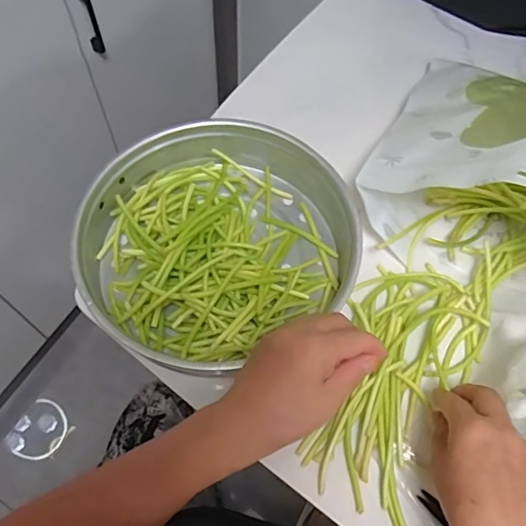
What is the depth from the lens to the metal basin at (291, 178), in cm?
48.0
